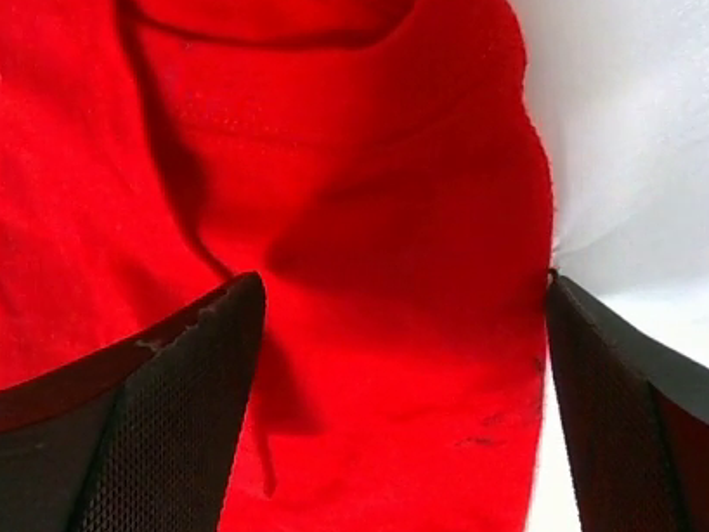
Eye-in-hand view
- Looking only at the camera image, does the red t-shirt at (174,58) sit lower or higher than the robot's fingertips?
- The red t-shirt at (174,58) is higher in the camera image.
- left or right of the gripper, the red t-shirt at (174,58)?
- Looks like left.
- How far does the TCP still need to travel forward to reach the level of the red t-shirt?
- Estimated 27 mm.
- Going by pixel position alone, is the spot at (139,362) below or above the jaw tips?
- The spot at (139,362) appears below the jaw tips in the photo.
